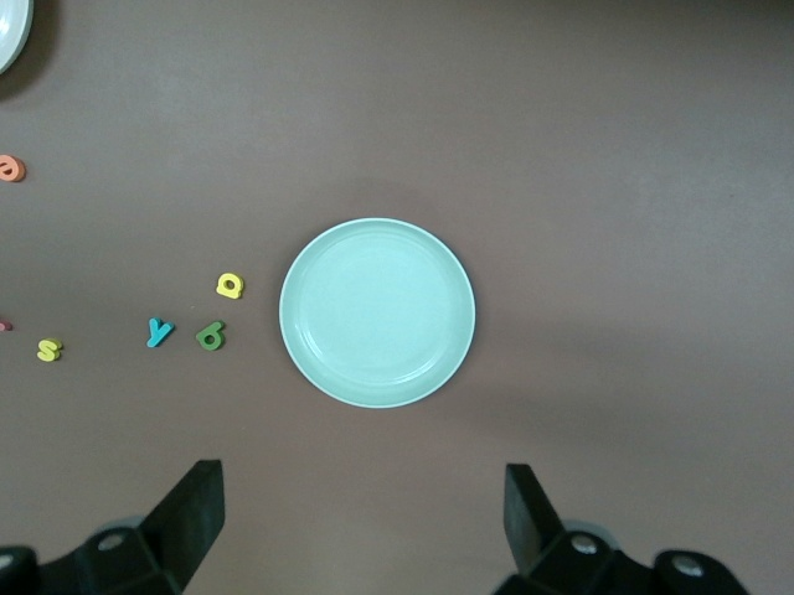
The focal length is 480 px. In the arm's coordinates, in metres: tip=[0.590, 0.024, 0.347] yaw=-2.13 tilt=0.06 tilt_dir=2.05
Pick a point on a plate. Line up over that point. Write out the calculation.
Plate: at (376, 309)
Going straight down, the gripper lands at: (397, 300)
Offset right in the picture ≈ -0.021 m
Offset up in the picture ≈ -0.010 m
Picture right, in the arm's axes = (cos(yaw), sin(yaw)) = (cos(-2.13), sin(-2.13)) = (-0.531, -0.848)
Picture up, in the arm's axes = (-sin(yaw), cos(yaw)) = (0.848, -0.531)
Move = offset right × picture right + offset up × picture up = -0.021 × (-0.531, -0.848) + (-0.010) × (0.848, -0.531) = (0.003, 0.023) m
Target = tip + move = (0.590, 0.024) + (0.003, 0.023) = (0.593, 0.047) m
Distance to move = √(0.003² + 0.023²) = 0.023 m
Lined up already (within 0.02 m)? 0.023 ≥ 0.02, so no
